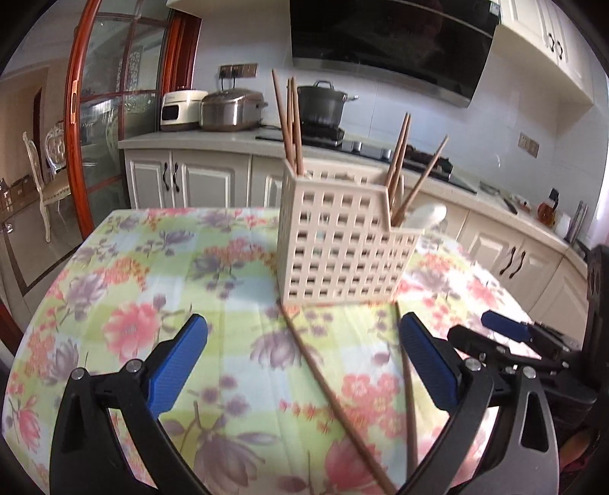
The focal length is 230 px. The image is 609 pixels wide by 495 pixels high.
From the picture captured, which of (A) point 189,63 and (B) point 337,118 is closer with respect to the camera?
(B) point 337,118

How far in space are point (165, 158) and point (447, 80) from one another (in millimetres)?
1312

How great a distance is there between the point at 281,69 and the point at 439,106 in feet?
2.848

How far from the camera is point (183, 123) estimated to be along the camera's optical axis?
3.059 ft

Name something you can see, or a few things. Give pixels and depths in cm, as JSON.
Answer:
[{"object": "longer chopstick", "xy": [335, 400], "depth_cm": 17.2}, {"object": "white perforated utensil holder", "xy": [342, 243], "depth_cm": 22.0}, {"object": "floral tablecloth", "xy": [152, 289], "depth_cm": 24.6}]

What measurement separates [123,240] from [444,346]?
1.446 feet

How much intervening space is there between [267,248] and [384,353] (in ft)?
0.739

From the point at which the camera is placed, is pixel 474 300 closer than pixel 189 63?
Yes

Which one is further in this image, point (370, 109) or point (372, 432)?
point (370, 109)

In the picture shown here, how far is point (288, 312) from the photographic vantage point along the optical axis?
0.256m

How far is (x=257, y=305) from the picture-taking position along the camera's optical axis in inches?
10.14

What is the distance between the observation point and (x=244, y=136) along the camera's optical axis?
31.30 inches

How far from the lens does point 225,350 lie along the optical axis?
0.659 ft

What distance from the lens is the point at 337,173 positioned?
258 millimetres

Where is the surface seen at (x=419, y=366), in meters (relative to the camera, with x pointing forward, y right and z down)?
(0.087, 0.052, 0.052)

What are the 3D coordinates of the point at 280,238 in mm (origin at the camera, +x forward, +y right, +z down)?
(270, -27, -14)

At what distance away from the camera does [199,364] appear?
7.16 inches

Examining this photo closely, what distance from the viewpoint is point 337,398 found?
0.175 meters
